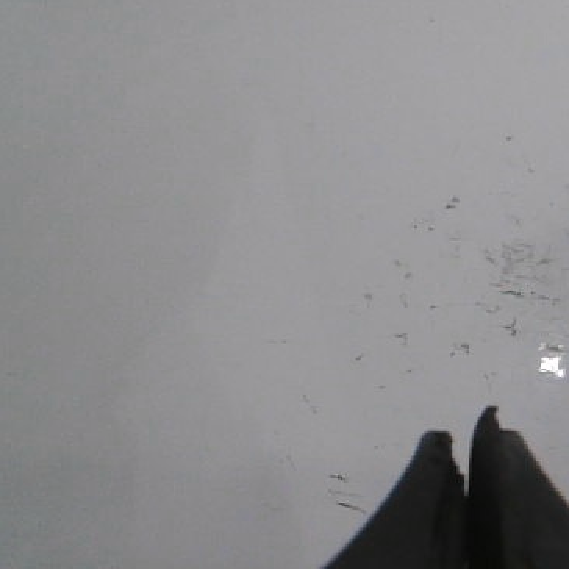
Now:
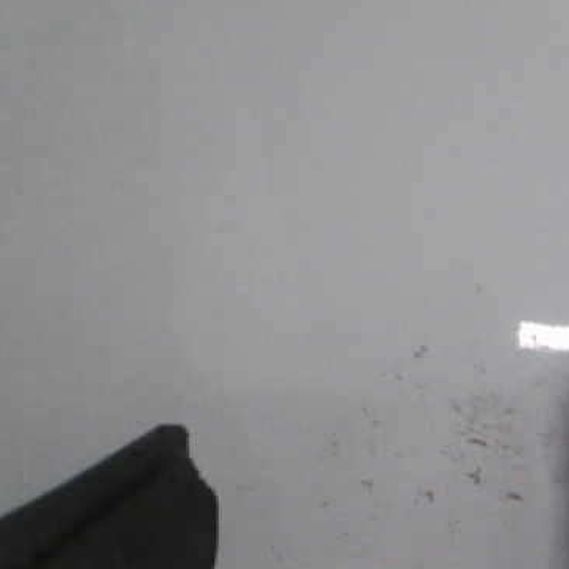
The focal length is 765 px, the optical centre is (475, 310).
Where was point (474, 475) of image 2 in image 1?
[510, 327]
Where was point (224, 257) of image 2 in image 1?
[256, 114]
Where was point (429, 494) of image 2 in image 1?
[464, 347]
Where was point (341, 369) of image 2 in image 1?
[374, 223]
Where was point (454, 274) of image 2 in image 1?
[485, 126]
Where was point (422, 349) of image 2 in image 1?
[455, 201]
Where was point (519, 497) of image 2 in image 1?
[557, 348]
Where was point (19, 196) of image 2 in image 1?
[55, 61]
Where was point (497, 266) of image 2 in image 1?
[529, 117]
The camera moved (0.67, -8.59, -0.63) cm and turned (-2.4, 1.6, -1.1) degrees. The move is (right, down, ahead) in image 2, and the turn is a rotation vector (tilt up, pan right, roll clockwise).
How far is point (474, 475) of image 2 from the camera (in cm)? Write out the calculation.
Same point in image 1: (510, 327)
Lens distortion: small
Without the rotation = (510, 327) rotated by (2.4, -1.6, 1.1) degrees = (489, 295)
Disparity in y = 295 - 475 = -180 px
Pixels from centre = 295 - 310 = -15 px
Depth = (focal length * move down - pixels from centre * move ahead) / disparity = (765 * (-8.59) - (-15) * (-0.63)) / (-180) = (-6571.35 - 9.45) / (-180) = -6580.8 / (-180) = 36.6 cm
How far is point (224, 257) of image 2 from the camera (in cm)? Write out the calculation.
Same point in image 1: (256, 114)
Lens distortion: small
Without the rotation = (256, 114) rotated by (2.4, -1.6, 1.1) degrees = (234, 73)
Disparity in y = 73 - 257 = -184 px
Pixels from centre = 73 - 310 = -237 px
Depth = (focal length * move down - pixels from centre * move ahead) / disparity = (765 * (-8.59) - (-237) * (-0.63)) / (-184) = (-6571.35 - 149.31) / (-184) = -6720.66 / (-184) = 36.5 cm
